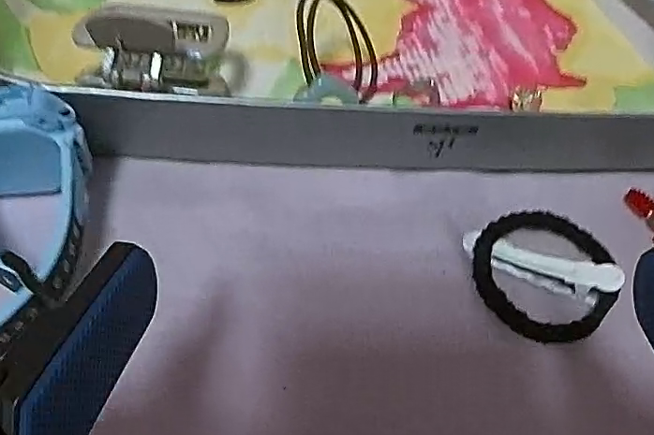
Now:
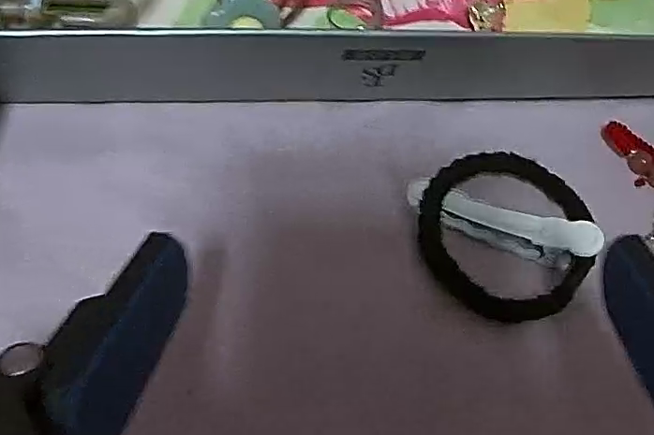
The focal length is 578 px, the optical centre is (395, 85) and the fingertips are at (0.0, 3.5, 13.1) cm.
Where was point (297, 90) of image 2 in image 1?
[372, 158]
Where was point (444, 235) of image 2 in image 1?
[494, 274]
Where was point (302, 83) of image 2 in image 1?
[376, 153]
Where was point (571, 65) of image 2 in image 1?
[598, 140]
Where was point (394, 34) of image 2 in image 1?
[453, 112]
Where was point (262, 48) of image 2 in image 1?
[345, 121]
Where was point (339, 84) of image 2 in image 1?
[407, 154]
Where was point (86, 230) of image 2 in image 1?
[189, 266]
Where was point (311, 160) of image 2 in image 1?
[382, 215]
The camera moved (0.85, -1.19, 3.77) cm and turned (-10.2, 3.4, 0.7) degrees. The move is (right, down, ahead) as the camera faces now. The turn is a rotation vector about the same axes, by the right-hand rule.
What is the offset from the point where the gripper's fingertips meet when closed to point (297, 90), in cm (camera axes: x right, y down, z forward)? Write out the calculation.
Match in image 1: (372, 158)
Lens distortion: small
Corrected for the turn = (372, 158) rotated by (10.2, -3.4, -0.7) degrees = (338, 55)
Parallax in x = 338 - 297 = 41 px
Pixels from centre = 338 - 395 = -57 px
Depth = (focal length * move right - pixels from centre * move ahead) / parallax = (578 * 0.85 - (-57) * 3.77) / 41 = (491.3 - (-214.89)) / 41 = 706.19 / 41 = 17.2 cm
Right of the camera = (x - centre x) * depth / focal length = (297 - 395) * 17.2 / 578 = -2.9 cm
Down from the camera = (y - centre y) * depth / focal length = (90 - 85) * 17.2 / 578 = 0.1 cm
From the fingertips = (right, down, depth) - fingertips = (-2.9, 0.1, 17.2) - (0.0, 3.5, 13.1) = (-2.9, -3.4, 4.1) cm
Between the fingers? no
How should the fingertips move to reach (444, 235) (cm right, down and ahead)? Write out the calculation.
Match in image 1: (494, 274)
Lens distortion: too large to triangulate
Estimated depth ~ 15.3 cm
Right of the camera = (x - centre x) * depth / focal length = (444 - 395) * 15.3 / 578 = 1.3 cm
Down from the camera = (y - centre y) * depth / focal length = (235 - 85) * 15.3 / 578 = 4.0 cm
From the fingertips = (right, down, depth) - fingertips = (1.3, 4.0, 15.3) - (0.0, 3.5, 13.1) = (1.3, 0.5, 2.2) cm
Between the fingers? no
